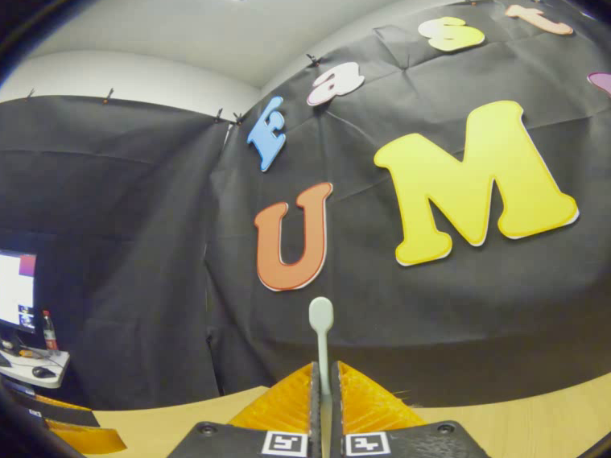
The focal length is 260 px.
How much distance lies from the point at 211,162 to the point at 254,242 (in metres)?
0.719

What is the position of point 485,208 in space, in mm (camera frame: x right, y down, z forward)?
(312, -47, 374)

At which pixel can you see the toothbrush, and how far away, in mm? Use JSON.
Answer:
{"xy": [321, 328], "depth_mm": 146}

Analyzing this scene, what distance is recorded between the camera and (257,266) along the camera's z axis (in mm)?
849

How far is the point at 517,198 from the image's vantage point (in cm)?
32.9

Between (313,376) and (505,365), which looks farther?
(505,365)

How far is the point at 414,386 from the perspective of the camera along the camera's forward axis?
1.204 feet

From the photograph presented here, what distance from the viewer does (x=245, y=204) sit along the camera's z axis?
1.011m

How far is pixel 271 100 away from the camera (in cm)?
113.7

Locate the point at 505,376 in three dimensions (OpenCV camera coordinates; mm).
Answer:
(324, 271, 260)

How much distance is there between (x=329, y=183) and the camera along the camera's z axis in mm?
699

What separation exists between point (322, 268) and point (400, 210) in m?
0.249

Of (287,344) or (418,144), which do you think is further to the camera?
(287,344)

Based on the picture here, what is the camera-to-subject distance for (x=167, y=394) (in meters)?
0.698

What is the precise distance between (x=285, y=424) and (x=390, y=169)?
22.56 inches

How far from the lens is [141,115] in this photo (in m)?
1.094

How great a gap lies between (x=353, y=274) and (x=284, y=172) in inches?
19.54

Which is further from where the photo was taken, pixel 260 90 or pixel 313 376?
pixel 260 90
